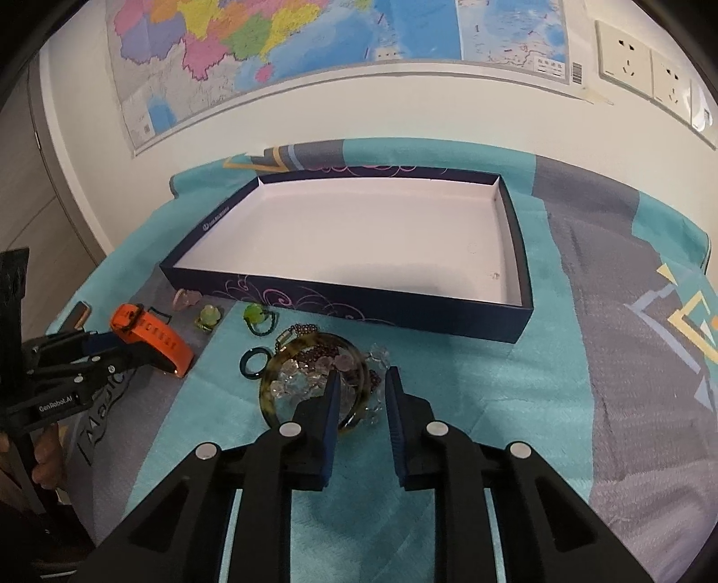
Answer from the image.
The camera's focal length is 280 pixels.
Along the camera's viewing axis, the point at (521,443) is six centimetres out.
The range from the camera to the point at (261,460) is six centimetres.
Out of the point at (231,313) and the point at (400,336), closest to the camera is the point at (400,336).
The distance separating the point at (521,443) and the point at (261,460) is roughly seven centimetres.
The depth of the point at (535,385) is twelve centimetres.
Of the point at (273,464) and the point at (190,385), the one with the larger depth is the point at (190,385).
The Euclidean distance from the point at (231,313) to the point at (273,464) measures sixteen centimetres.
